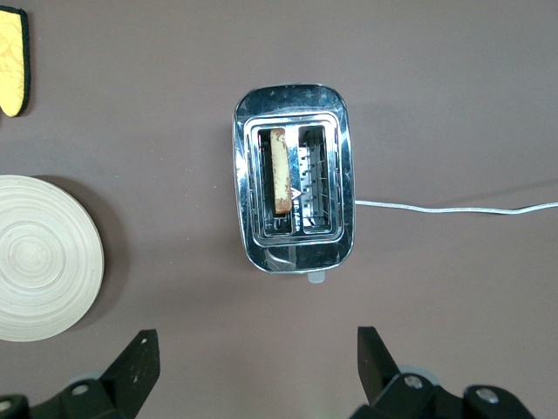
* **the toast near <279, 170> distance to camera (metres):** 0.41
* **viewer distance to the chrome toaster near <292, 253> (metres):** 0.45
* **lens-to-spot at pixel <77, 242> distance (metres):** 0.61
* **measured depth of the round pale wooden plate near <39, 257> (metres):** 0.62
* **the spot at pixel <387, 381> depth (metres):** 0.11
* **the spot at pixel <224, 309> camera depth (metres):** 0.64
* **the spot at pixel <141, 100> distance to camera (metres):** 0.60
